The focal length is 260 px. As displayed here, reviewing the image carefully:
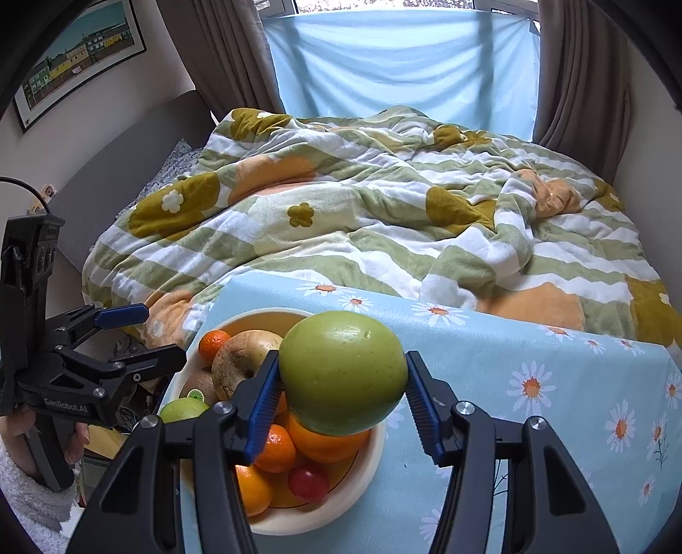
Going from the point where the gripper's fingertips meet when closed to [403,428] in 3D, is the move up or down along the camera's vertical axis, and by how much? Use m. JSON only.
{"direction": "down", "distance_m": 0.076}

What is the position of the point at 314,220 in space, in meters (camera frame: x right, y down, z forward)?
(-0.065, -0.168, 0.603)

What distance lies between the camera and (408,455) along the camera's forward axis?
0.176 m

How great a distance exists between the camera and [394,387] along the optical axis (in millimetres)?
97

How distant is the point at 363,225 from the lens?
588mm

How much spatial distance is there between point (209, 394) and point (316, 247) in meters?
0.433

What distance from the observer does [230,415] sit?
0.236ft

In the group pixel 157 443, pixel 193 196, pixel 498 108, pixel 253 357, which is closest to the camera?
pixel 157 443

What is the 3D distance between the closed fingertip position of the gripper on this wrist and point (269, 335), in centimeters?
8.4

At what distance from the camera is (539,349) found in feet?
0.653

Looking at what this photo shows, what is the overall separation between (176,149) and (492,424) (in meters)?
1.447

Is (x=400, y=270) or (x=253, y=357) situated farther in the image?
(x=400, y=270)

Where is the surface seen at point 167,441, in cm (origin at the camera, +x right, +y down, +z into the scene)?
(-5.6, 4.8, 6.0)

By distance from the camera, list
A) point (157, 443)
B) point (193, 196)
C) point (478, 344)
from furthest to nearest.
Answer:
1. point (193, 196)
2. point (478, 344)
3. point (157, 443)

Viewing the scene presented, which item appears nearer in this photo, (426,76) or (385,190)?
(385,190)

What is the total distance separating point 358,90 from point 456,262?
1154mm

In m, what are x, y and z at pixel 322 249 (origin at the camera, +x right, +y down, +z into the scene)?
(-0.043, -0.091, 0.565)

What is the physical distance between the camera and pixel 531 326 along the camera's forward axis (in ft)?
0.763

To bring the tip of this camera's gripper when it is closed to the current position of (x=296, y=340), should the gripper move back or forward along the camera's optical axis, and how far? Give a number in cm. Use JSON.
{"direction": "back", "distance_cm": 2.5}

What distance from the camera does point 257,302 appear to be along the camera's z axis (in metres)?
0.291

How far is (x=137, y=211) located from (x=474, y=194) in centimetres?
99.5

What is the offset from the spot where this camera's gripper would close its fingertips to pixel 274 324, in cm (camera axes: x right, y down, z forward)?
(-6.3, -0.7, 10.7)

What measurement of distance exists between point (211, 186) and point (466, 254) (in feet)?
2.257

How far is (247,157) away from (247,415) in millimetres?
887

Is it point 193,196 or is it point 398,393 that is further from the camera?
point 193,196

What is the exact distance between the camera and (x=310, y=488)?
14.8 centimetres

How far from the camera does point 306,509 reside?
0.489 ft
